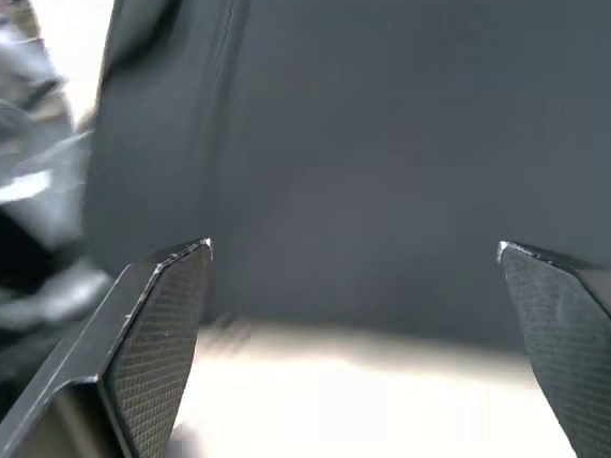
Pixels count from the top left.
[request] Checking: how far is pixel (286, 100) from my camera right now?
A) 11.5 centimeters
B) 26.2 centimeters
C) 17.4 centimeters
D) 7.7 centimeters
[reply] C)
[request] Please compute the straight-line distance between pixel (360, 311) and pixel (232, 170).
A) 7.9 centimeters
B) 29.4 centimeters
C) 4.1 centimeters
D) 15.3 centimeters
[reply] A)
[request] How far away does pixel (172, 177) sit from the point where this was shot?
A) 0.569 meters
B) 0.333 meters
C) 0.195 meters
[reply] C)
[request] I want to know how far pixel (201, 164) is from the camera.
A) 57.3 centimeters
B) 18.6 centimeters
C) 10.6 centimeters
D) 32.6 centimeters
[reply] B)
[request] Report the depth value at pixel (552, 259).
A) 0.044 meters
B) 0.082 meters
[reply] B)
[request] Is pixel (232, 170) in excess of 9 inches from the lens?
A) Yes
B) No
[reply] B)
